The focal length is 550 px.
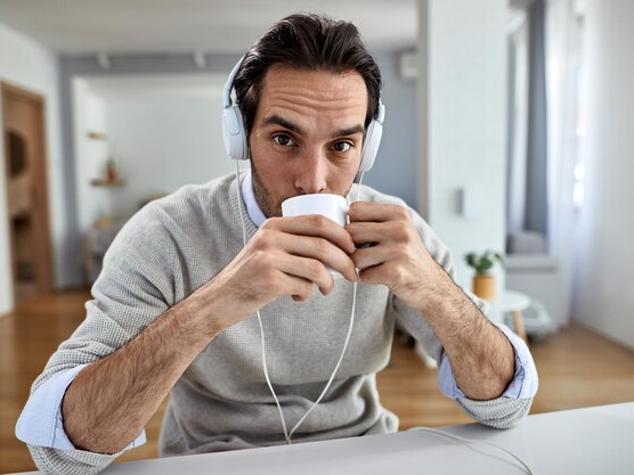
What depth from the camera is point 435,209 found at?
3.30 m

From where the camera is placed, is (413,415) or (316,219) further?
(413,415)

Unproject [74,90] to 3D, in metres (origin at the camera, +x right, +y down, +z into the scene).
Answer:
(-2.78, -1.69, 6.25)

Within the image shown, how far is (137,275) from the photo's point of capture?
0.94 metres

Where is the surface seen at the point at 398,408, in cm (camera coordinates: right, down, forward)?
(39, 82, 265)

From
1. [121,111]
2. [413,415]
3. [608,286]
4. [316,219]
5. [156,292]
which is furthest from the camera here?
[121,111]

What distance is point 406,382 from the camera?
3037 mm

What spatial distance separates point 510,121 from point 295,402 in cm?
521

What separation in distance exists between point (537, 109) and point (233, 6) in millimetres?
2768

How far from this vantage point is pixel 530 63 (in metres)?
4.92

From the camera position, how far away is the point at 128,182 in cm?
740

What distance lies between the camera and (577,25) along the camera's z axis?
424 cm

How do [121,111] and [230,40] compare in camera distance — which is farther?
[121,111]

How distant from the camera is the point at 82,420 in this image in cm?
75

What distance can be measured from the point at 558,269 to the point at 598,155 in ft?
2.81

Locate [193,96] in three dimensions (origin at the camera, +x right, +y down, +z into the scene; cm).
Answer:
(-167, -190, 737)

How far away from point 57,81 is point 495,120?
5.08m

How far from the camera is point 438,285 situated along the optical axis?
32.9 inches

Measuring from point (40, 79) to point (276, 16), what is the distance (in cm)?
265

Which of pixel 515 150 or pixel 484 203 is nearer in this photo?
pixel 484 203

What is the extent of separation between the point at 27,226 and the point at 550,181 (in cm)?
512

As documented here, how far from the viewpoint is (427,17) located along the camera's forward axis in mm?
3164

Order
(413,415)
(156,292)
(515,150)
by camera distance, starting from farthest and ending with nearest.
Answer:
(515,150) > (413,415) > (156,292)
